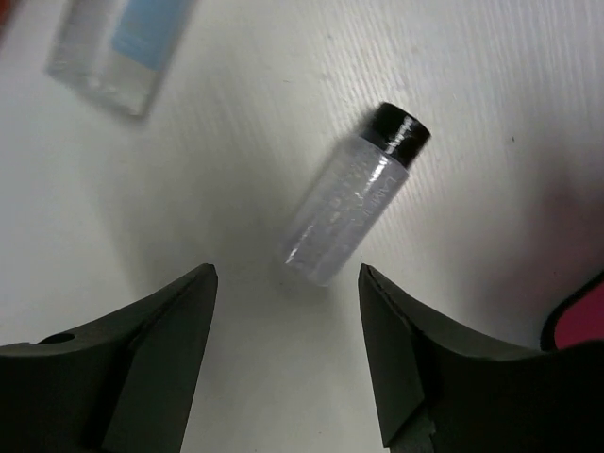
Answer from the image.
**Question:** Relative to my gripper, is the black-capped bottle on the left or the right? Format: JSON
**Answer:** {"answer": "right"}

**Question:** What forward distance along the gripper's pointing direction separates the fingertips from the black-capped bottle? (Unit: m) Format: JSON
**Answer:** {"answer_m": 0.04}

